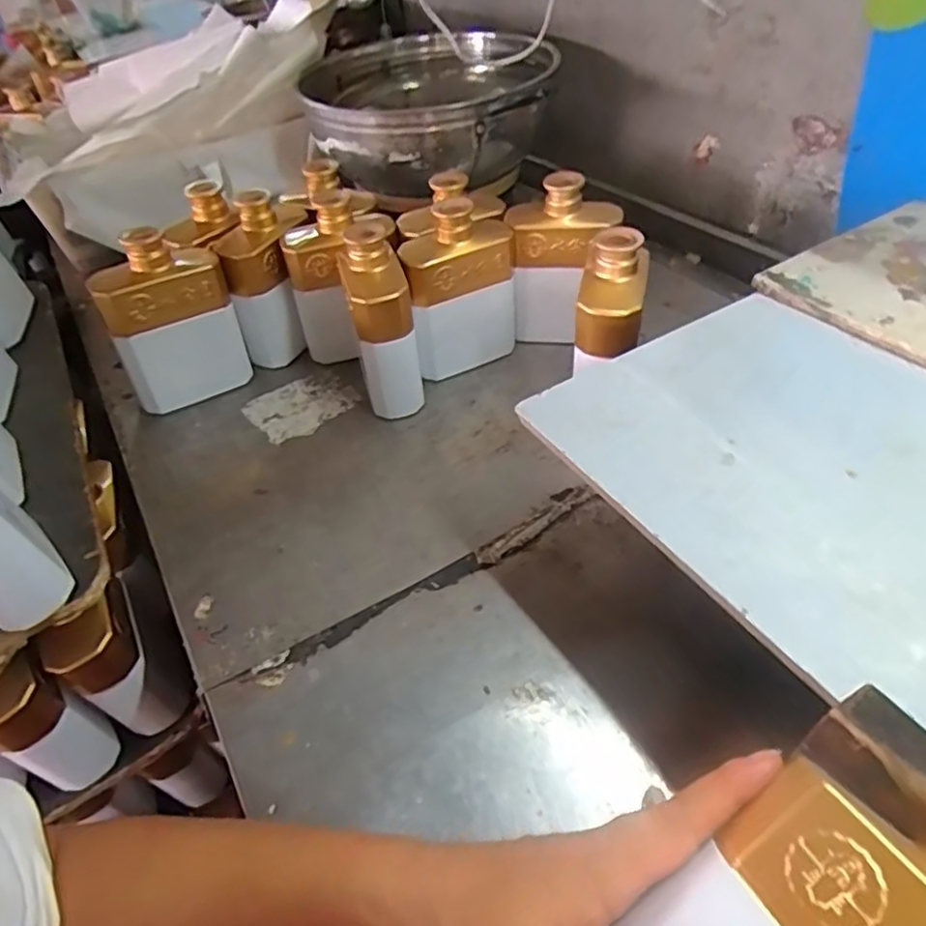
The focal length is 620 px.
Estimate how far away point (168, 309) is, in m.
0.592
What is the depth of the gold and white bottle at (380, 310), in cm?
58.2
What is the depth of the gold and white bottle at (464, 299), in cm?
60.1
